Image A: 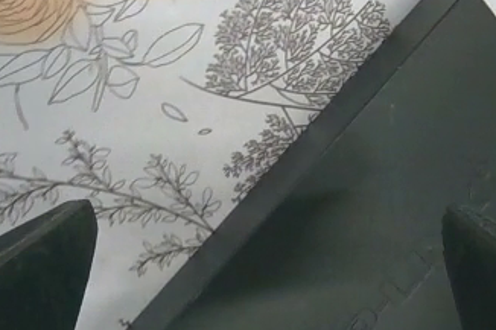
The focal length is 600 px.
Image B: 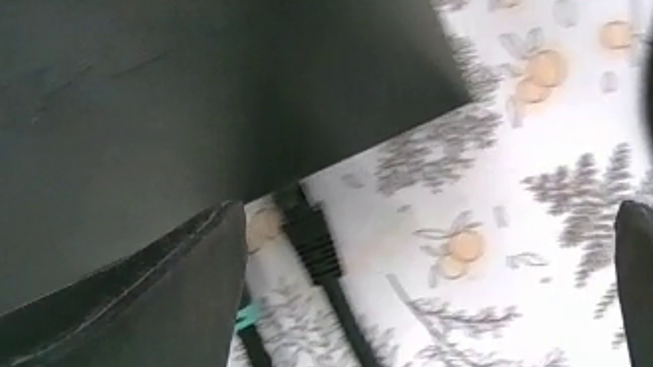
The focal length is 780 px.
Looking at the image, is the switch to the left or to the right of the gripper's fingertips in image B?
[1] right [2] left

[2]

